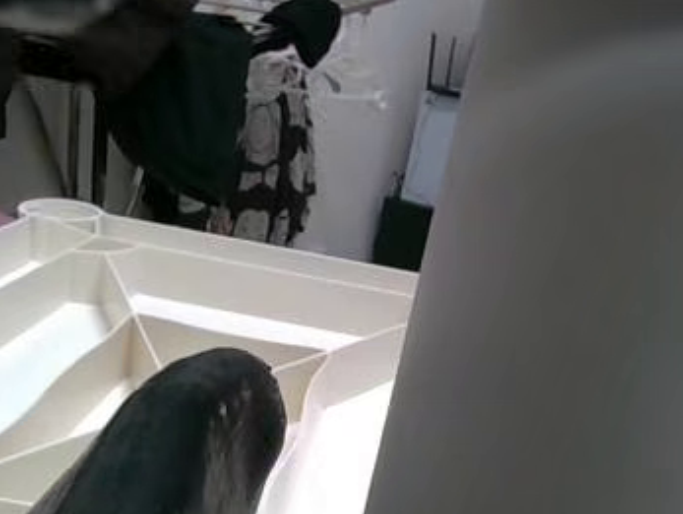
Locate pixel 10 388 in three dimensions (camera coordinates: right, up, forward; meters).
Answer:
(-0.148, -0.059, 0.358)

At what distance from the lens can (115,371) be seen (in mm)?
362

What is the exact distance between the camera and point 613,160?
5.5 cm

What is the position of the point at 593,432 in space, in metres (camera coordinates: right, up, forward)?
(0.019, -0.013, 0.059)

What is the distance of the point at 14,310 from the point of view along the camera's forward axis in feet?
1.382

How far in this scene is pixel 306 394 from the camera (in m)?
0.350

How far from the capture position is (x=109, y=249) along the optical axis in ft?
1.660

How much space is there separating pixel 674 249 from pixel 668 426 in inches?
0.54

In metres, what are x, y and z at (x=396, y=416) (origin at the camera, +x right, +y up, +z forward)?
(0.005, -0.015, 0.072)

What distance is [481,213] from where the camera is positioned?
61mm

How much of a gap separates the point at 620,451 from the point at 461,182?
0.96 inches

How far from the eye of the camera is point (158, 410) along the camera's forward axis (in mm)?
76

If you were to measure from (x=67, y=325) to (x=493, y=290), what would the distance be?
0.405m

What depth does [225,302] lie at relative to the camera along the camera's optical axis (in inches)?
19.49

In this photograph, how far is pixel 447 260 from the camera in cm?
6.5

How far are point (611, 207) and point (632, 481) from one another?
0.021 metres

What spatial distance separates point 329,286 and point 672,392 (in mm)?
436

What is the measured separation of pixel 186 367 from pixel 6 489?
200 millimetres
